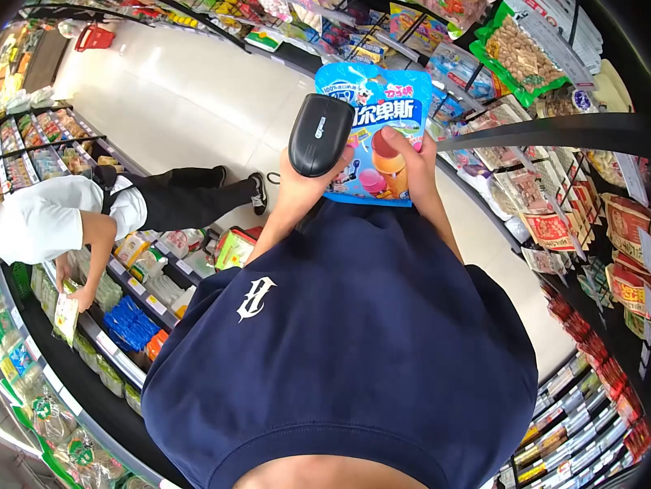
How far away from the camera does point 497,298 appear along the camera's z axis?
0.921ft

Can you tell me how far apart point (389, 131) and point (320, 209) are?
0.774ft

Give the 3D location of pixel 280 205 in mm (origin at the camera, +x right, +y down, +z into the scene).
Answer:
(-61, -53, 336)

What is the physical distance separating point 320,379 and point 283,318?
0.253 ft

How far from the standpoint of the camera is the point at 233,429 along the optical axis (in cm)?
13.9

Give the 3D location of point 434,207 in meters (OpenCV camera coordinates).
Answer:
(0.161, -0.056, 0.345)

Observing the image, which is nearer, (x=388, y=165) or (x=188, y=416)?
(x=188, y=416)

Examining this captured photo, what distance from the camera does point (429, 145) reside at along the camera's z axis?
320 mm

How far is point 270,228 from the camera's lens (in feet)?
1.152

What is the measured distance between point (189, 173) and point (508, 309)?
145.7 centimetres

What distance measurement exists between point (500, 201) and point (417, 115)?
3.029 feet

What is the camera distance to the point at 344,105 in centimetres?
26.2

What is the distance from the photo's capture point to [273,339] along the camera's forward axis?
0.667 feet

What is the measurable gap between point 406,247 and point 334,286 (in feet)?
0.311

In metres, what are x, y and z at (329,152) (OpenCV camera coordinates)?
(0.005, -0.106, 0.277)

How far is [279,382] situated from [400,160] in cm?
30.6

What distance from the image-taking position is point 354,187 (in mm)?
359

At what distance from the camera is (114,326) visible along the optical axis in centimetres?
72.4

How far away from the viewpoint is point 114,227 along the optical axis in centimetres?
50.1
